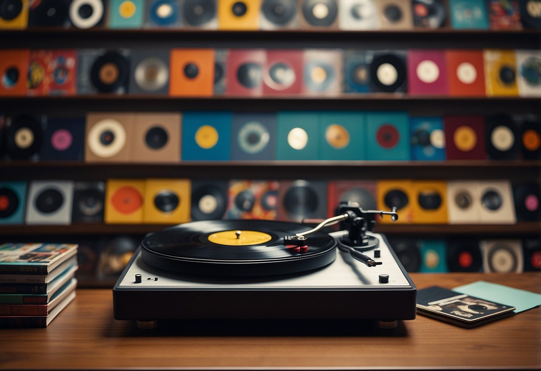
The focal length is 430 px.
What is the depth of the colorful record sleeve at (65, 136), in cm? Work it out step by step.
Edges: (43, 140), (84, 140)
Real span ~ 27.4 cm
Span in the image = 84 - 43 = 41 px
Depth = focal length * real span / span in the image = 430 * 27.4 / 41 = 287.4 cm
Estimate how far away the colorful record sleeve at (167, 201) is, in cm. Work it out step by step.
Edges: (143, 201), (190, 201)
Real span ~ 30.8 cm
Span in the image = 190 - 143 = 47 px
Depth = focal length * real span / span in the image = 430 * 30.8 / 47 = 281.8 cm
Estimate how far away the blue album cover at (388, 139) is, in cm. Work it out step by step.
Edges: (388, 112), (388, 160)
Real span ~ 31.3 cm
Span in the image = 160 - 112 = 48 px
Depth = focal length * real span / span in the image = 430 * 31.3 / 48 = 280.4 cm
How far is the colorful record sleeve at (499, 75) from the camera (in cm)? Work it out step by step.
Edges: (500, 49), (500, 96)
Real span ~ 30.6 cm
Span in the image = 96 - 49 = 47 px
Depth = focal length * real span / span in the image = 430 * 30.6 / 47 = 280.0 cm
